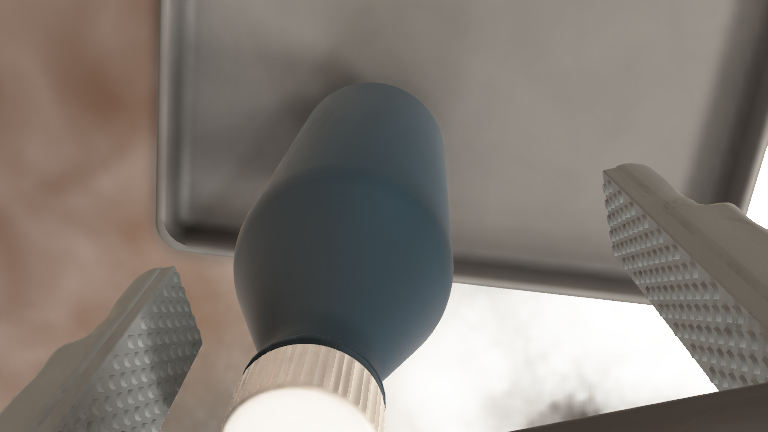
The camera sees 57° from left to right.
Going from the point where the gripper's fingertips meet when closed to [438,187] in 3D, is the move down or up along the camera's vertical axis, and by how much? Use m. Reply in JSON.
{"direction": "up", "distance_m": 0.021}

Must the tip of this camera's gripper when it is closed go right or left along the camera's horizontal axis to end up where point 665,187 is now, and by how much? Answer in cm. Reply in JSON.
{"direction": "right", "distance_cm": 5.9}

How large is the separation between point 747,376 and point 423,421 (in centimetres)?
34.3

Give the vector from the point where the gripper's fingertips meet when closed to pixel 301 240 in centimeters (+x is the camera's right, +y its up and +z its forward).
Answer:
(-2.5, 0.5, 0.6)

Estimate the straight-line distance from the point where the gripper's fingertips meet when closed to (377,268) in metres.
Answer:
0.005

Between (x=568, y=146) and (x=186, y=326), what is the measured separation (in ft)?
0.815

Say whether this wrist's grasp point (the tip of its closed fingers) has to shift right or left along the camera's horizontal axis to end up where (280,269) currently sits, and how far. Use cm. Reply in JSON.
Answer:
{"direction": "left", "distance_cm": 3.0}

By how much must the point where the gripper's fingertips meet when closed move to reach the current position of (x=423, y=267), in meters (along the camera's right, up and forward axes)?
(0.009, -0.003, 0.017)

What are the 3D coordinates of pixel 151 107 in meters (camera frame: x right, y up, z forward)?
(-0.122, 0.057, 0.375)

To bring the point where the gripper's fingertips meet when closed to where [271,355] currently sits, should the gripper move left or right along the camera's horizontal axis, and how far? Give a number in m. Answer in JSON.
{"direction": "left", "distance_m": 0.027}

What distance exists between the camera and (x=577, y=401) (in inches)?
16.96

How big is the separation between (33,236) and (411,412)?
241 millimetres

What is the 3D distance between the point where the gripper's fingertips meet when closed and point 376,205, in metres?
0.023

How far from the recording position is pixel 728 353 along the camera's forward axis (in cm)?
11.4

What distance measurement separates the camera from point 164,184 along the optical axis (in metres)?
0.360

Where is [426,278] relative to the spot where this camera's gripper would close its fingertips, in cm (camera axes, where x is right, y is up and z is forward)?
(1.0, -0.6, 1.7)

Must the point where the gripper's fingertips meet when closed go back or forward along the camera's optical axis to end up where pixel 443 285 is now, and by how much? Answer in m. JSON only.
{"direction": "forward", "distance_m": 0.028}

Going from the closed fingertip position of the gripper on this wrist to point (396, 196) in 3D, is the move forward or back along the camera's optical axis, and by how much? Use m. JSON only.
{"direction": "forward", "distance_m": 0.023}

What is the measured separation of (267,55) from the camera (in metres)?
0.360

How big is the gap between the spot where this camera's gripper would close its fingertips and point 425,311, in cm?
2.5
